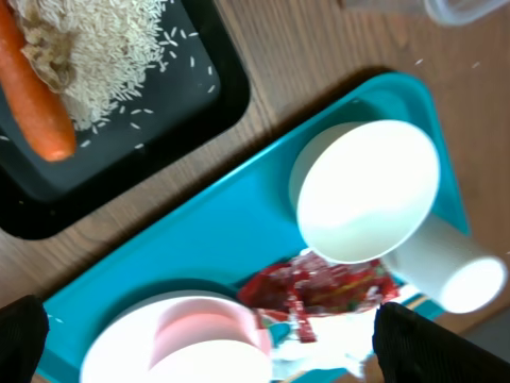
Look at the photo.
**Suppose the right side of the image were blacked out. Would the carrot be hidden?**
No

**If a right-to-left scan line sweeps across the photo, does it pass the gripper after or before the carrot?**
Before

